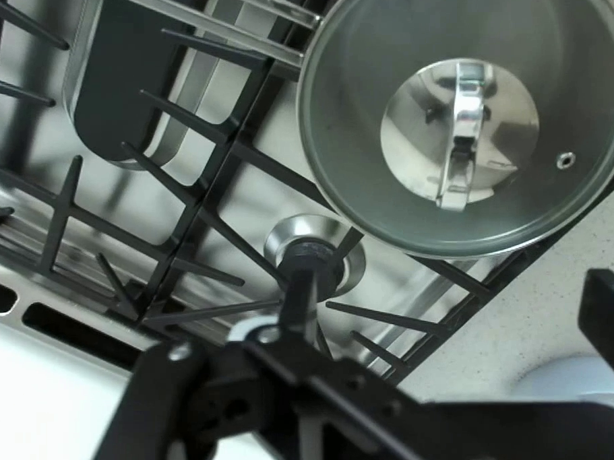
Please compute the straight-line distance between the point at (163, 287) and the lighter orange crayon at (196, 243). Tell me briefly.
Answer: The camera can't see the lighter orange crayon from here.
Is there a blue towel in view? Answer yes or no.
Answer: No.
